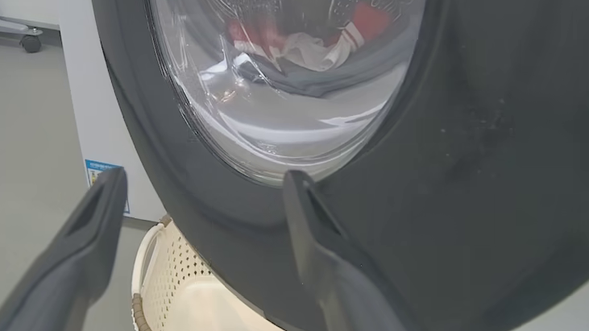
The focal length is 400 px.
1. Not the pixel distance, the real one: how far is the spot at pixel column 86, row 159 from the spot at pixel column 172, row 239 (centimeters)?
It's about 19.4 cm.
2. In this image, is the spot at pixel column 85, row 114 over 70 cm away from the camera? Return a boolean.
False
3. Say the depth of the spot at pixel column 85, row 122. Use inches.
Around 20.3 in.
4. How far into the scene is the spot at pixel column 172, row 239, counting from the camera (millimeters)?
Estimated at 508 mm.
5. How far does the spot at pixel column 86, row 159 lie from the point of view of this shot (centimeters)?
It's 55.7 cm away.
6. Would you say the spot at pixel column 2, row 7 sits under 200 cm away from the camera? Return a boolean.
True
